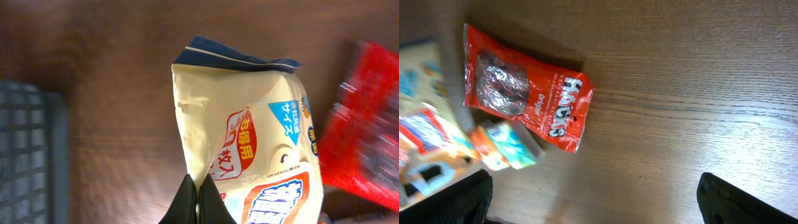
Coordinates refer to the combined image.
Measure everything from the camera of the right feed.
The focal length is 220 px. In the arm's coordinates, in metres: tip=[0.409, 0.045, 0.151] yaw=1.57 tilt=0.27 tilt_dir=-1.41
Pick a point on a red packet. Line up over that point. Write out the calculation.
Red packet: pixel (525, 91)
Going straight down, the gripper lands at: (634, 71)
Gap right in the picture ≈ -0.116 m
Gap up in the picture ≈ -0.023 m
Picture right, in the arm's axes = (cos(yaw), sin(yaw)) = (cos(1.57), sin(1.57)) = (0.001, 1.000)
Picture up, in the arm's axes = (-sin(yaw), cos(yaw)) = (-1.000, 0.001)
Move = gap right × picture right + gap up × picture up = -0.116 × (0.001, 1.000) + (-0.023) × (-1.000, 0.001) = (0.023, -0.116) m
New position = tip + move = (0.409, 0.045) + (0.023, -0.116) = (0.432, -0.071) m
Distance to move = √(0.023² + (-0.116)²) = 0.118 m
Lined up already (within 0.02 m)? 0.118 ≥ 0.02, so no
